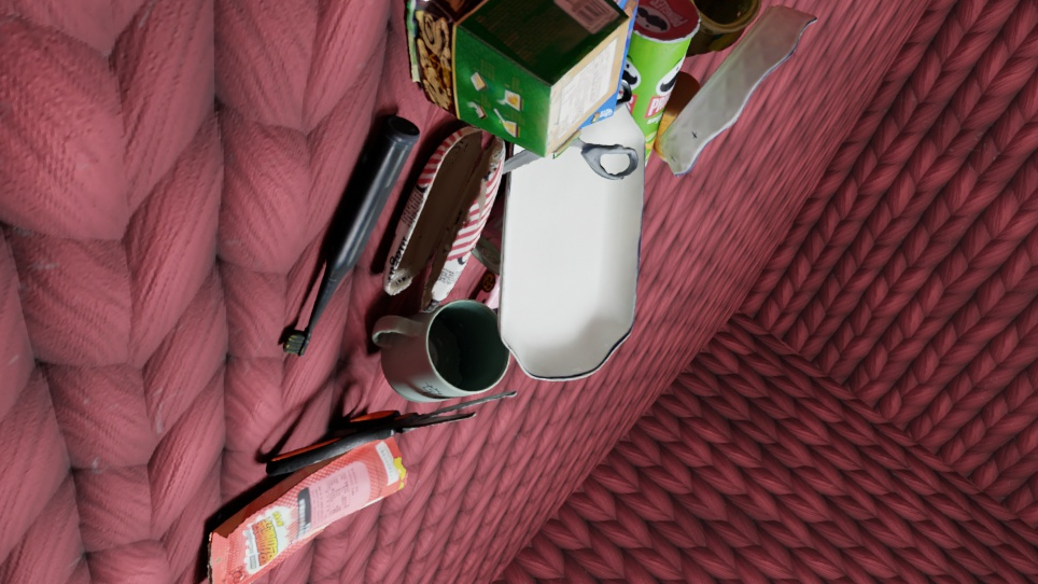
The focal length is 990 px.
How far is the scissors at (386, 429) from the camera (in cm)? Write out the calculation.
Edge pixels: (266, 469), (516, 391)
Actual size across the line of sight ≈ 23.0 cm
Size in pixels = sqrt((516 - 266)^2 + (469 - 391)^2) = 262 px
Distance = focal length * actual size / size in pixels = 990 * 23.0 / 262 = 86.9 cm
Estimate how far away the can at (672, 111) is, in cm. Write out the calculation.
Edge pixels: (692, 75), (653, 151)
Actual size across the line of sight ≈ 10.0 cm
Size in pixels = sqrt((692 - 653)^2 + (151 - 75)^2) = 85 px
Distance = focal length * actual size / size in pixels = 990 * 10.0 / 85 = 116.5 cm
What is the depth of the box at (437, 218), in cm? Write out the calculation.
Edge pixels: (497, 137), (420, 308)
Actual size across the line of sight ≈ 14.9 cm
Size in pixels = sqrt((497 - 420)^2 + (308 - 137)^2) = 188 px
Distance = focal length * actual size / size in pixels = 990 * 14.9 / 188 = 78.5 cm
